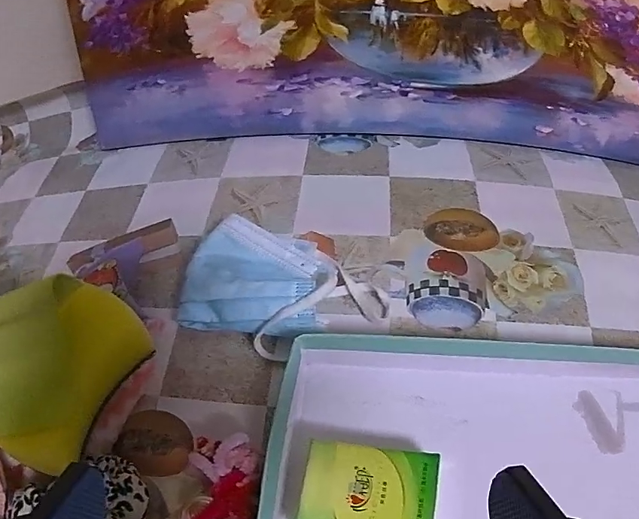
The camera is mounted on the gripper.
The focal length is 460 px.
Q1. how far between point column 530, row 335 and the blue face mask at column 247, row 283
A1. Around 6.8 inches.

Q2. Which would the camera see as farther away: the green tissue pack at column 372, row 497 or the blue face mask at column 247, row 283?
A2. The blue face mask.

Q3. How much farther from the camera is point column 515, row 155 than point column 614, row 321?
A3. Around 3.9 inches.

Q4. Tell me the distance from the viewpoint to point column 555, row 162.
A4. Around 13.8 inches.

